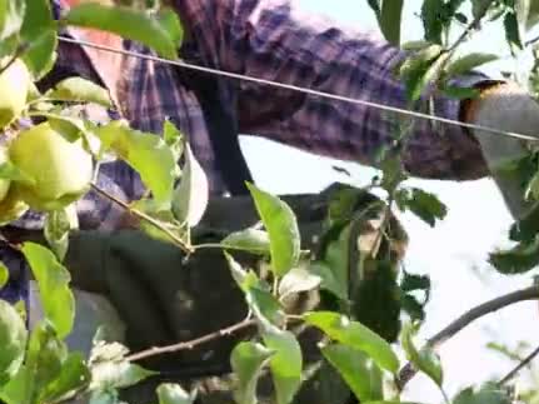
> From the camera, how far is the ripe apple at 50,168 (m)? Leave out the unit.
1.99
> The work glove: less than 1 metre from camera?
Nope
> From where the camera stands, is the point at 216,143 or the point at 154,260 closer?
point at 154,260
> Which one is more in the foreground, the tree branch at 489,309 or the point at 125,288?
tree branch at 489,309
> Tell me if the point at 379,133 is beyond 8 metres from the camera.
Nope
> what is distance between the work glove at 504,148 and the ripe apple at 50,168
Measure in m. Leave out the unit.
0.71
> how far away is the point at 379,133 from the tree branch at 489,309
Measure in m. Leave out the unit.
1.00
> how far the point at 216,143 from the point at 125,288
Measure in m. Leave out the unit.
0.53
